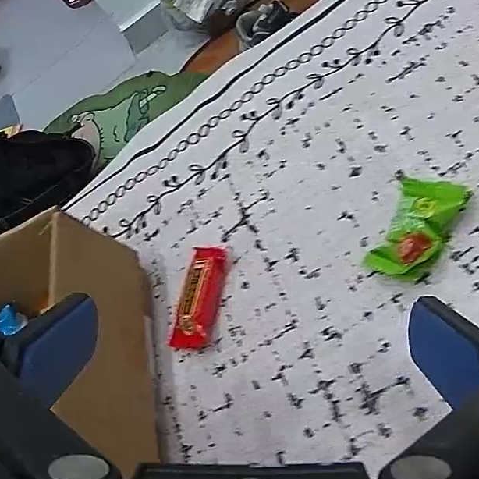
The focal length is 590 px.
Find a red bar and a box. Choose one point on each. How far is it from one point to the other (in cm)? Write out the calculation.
Red bar: pixel (200, 308), depth ≈ 35.7 cm
Box: pixel (95, 273), depth ≈ 34.7 cm
Offset in the image plane ≈ 6.9 cm
Depth offset = 35.7 - 34.7 = 1.0 cm
Total distance = √(offset in the image plane² + depth offset²) = √(6.9² + 1.0²) = 7.0 cm
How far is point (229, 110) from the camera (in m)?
0.447
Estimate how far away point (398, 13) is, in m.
0.406
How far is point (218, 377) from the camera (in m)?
0.340
